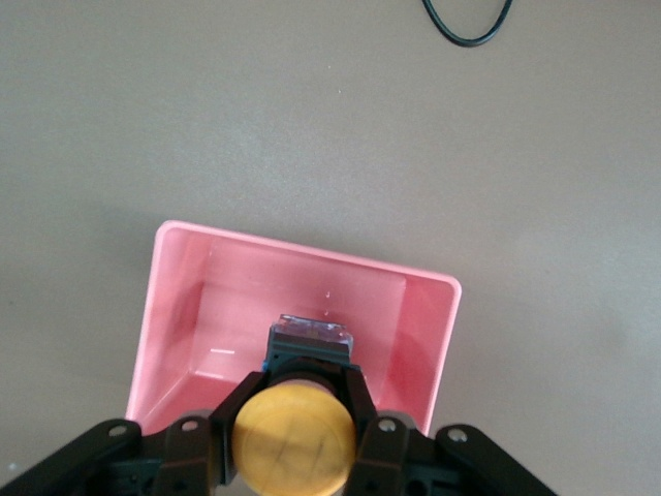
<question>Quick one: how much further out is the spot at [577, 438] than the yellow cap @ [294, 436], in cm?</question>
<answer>15.9 centimeters.</answer>
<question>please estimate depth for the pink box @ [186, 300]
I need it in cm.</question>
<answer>22.5 centimeters.</answer>
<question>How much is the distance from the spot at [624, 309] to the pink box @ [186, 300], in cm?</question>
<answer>28.7 centimeters.</answer>
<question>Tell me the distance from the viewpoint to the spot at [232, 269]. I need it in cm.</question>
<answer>25.2 centimeters.</answer>
